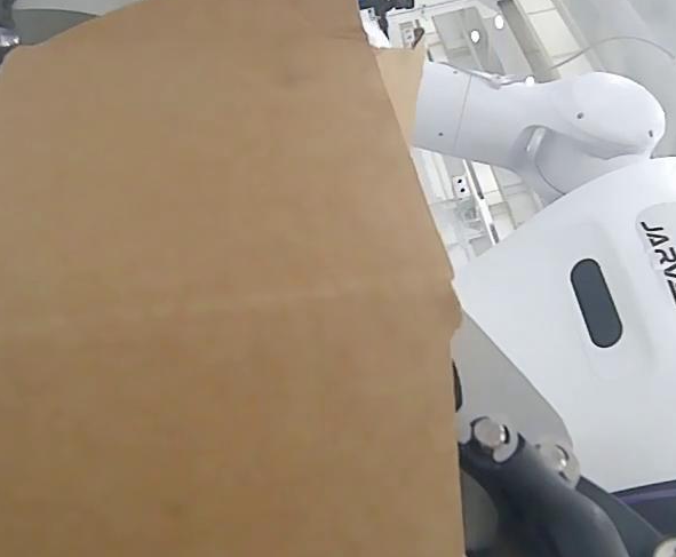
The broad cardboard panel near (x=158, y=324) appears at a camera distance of 2.7 in.
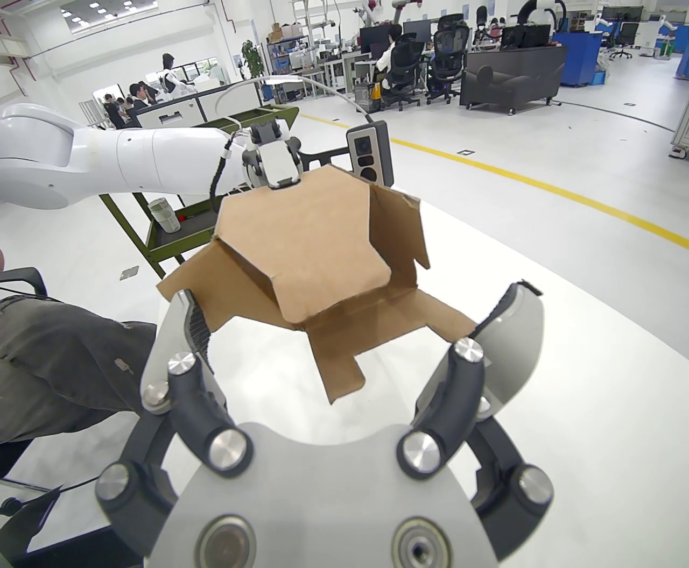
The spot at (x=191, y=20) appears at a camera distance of 166.0 in.
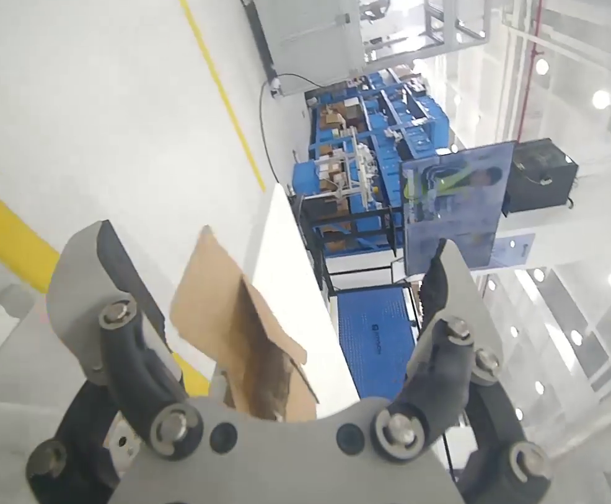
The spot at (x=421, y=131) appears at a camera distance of 162.8 in.
